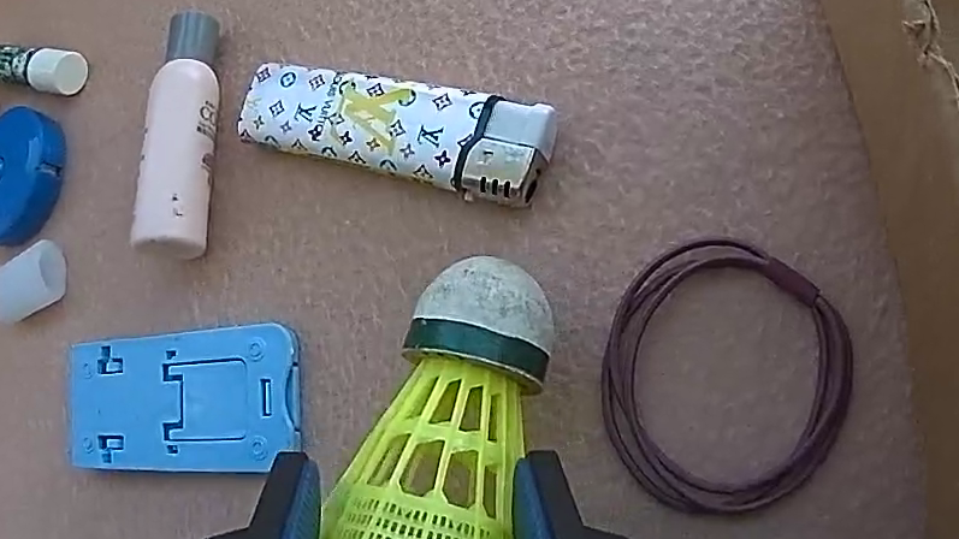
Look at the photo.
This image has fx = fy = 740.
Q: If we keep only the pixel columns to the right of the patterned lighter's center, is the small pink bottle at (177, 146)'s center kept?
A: No
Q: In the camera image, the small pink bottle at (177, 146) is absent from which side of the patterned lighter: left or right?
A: Right
